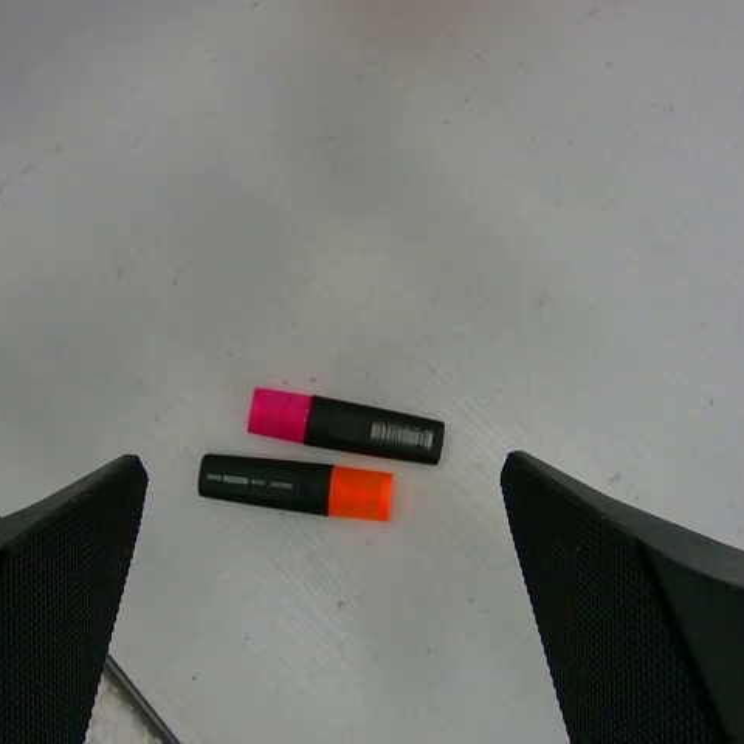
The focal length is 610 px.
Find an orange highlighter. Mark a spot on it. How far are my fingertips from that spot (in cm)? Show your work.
Where the fingertips would meet: pixel (322, 455), depth ≈ 14.9 cm
Orange highlighter: pixel (276, 484), depth ≈ 32.4 cm
Ahead = object depth - fingertip depth = 32.4 - 14.9 = 17.5 cm
Right of the fingertips ≈ -2.6 cm
Down from the fingertips ≈ 3.6 cm
Straight-line distance = √(ahead² + right² + down²) = √(17.5² + (-2.6)² + 3.6²) = 18.1 cm
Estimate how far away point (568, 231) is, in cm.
34.1
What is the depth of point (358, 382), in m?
0.341
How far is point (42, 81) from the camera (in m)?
0.388
